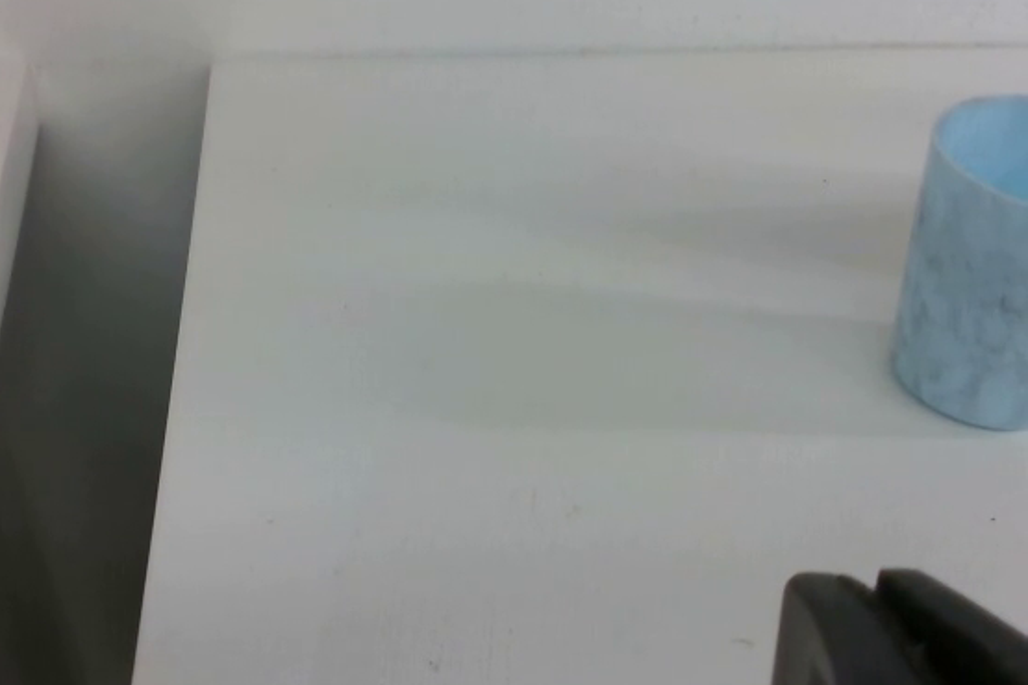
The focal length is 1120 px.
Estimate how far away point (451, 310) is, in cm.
42.5
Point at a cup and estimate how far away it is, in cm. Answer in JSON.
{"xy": [960, 356], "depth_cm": 35.8}
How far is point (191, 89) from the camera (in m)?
0.595
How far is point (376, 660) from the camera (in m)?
0.303
